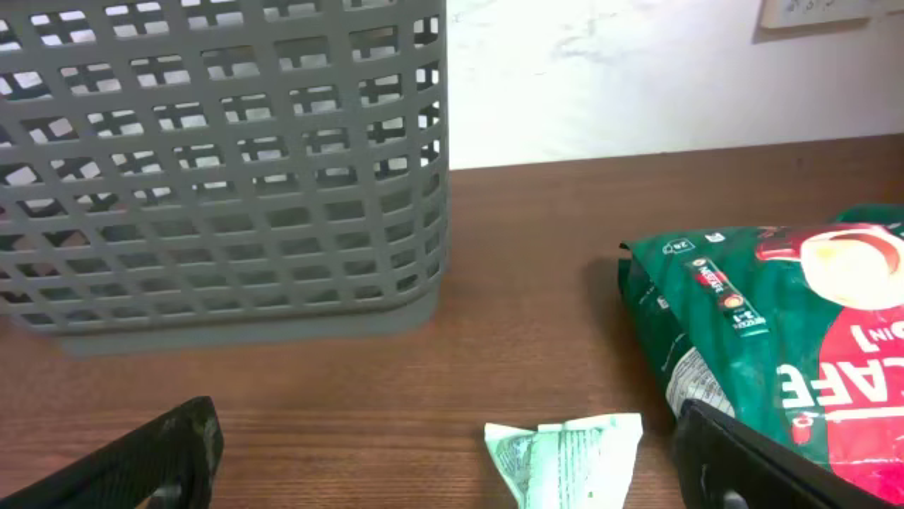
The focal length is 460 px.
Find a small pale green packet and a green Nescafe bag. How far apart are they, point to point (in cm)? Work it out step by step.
Small pale green packet: at (565, 455), depth ≈ 21.9 cm
Green Nescafe bag: at (777, 332), depth ≈ 23.1 cm
Gap across the image ≈ 12.5 cm
Depth gap = 23.1 − 21.9 = 1.2 cm
Total distance = √(gap across the image² + depth gap²) = √(12.5² + 1.2²) = 12.6 cm
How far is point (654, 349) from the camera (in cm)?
28.5
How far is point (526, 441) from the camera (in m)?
0.23
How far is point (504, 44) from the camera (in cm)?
52.7
